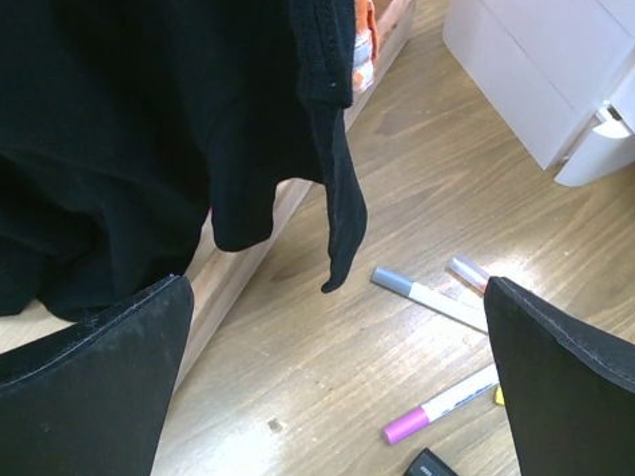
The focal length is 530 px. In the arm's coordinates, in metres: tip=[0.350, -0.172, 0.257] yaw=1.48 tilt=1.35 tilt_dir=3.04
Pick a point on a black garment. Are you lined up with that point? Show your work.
Black garment: pixel (139, 56)
Where the gripper would land if lowered straight down: (332, 408)
Offset right in the image ≈ -0.083 m
Offset up in the image ≈ 0.105 m
Image right, in the arm's axes = (cos(yaw), sin(yaw)) = (cos(1.48), sin(1.48)) = (0.091, 0.996)
Image up, in the arm's axes = (-sin(yaw), cos(yaw)) = (-0.996, 0.091)
Move = offset right × image right + offset up × image up = -0.083 × (0.091, 0.996) + 0.105 × (-0.996, 0.091) = (-0.112, -0.073) m
New position = tip + move = (0.350, -0.172) + (-0.112, -0.073) = (0.238, -0.245) m
Distance to move = √((-0.112)² + (-0.073)²) = 0.134 m
Lined up (within 0.02 m)? 0.134 ≥ 0.02, so no
